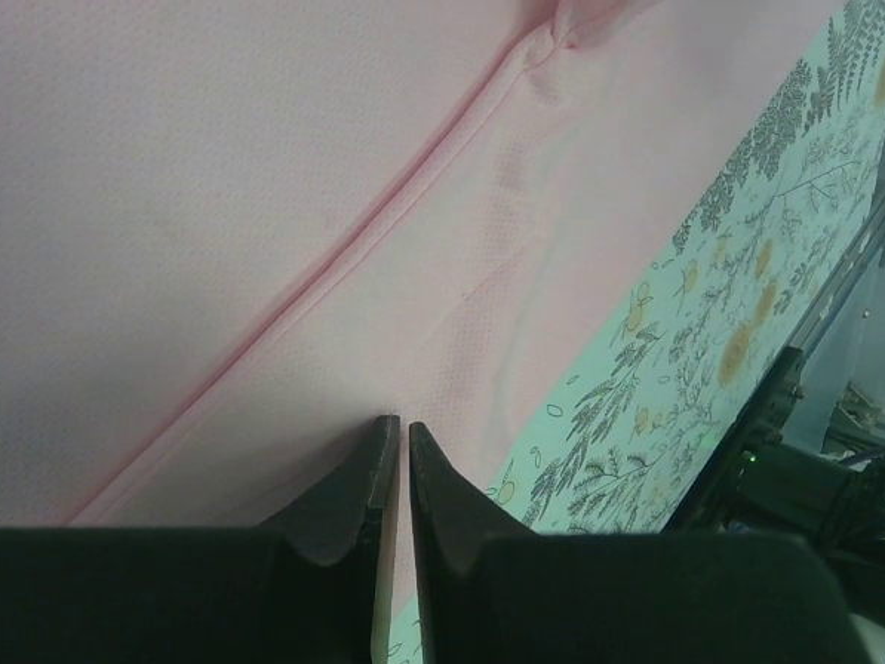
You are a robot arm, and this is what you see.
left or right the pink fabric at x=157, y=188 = left
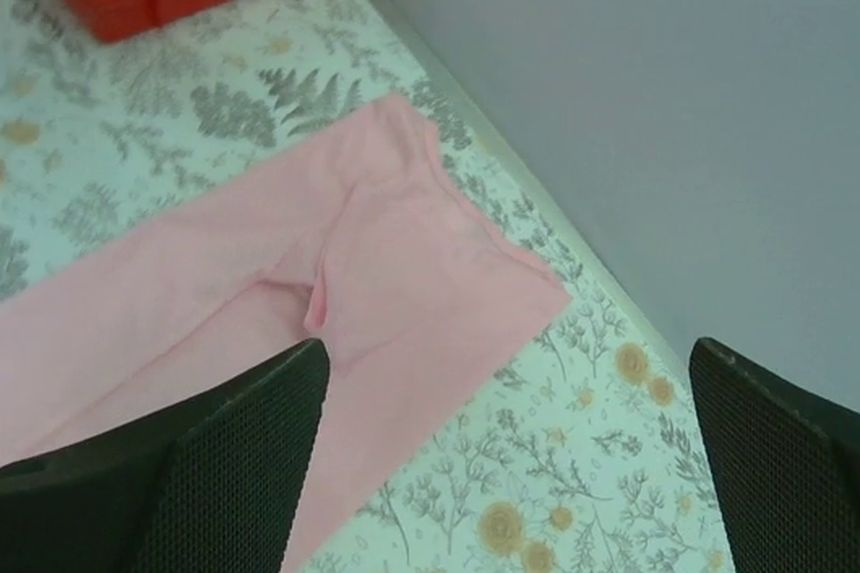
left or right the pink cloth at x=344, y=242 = left
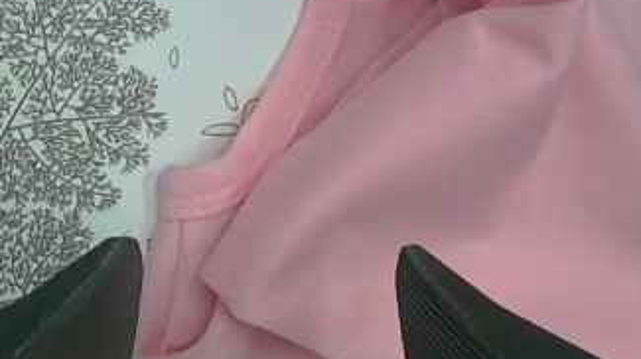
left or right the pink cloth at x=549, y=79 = right
